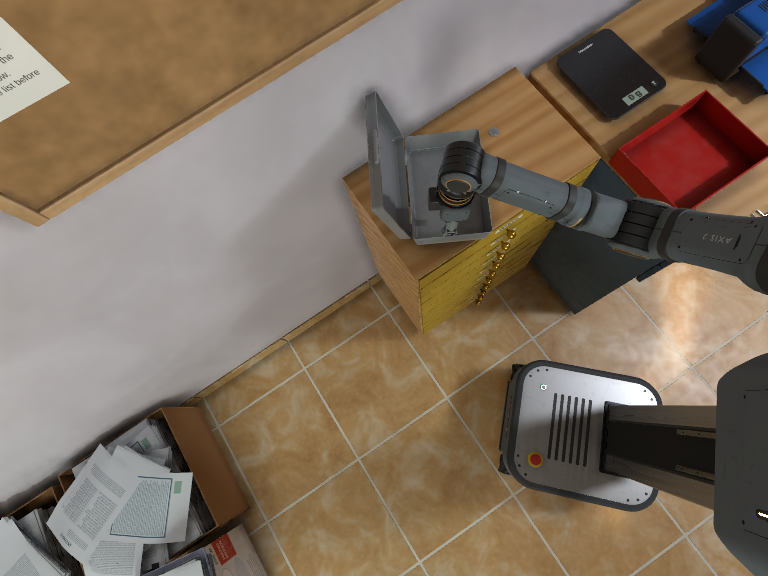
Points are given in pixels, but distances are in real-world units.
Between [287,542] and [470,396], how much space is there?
0.88 m

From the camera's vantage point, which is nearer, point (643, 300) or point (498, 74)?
point (498, 74)

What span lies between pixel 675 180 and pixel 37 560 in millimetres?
2152

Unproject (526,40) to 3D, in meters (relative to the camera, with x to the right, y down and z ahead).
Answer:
(0.328, -0.570, 1.015)

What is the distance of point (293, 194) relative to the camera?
3.253 ft

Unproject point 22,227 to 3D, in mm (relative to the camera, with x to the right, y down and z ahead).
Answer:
(-539, -90, 657)

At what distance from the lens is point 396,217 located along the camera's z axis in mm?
942

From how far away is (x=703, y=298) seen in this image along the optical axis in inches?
68.06

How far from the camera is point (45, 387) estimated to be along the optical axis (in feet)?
3.50

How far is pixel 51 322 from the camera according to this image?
878 millimetres

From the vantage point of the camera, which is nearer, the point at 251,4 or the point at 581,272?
the point at 251,4

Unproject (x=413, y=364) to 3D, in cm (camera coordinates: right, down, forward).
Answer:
(11.9, 30.8, 177.5)

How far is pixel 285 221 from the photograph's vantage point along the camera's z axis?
1.07 metres

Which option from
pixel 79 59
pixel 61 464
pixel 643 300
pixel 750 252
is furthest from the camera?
pixel 643 300

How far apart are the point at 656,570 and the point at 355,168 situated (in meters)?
1.67

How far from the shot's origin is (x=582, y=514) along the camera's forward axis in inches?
62.27

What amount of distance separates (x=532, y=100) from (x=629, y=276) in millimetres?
582

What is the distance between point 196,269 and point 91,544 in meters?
1.06

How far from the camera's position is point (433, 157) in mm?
1033

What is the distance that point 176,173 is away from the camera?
0.74 meters

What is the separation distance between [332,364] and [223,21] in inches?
55.51

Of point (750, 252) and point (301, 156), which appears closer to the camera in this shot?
point (750, 252)

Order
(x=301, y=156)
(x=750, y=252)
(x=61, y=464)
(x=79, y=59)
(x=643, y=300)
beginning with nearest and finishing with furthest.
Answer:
1. (x=79, y=59)
2. (x=750, y=252)
3. (x=301, y=156)
4. (x=61, y=464)
5. (x=643, y=300)
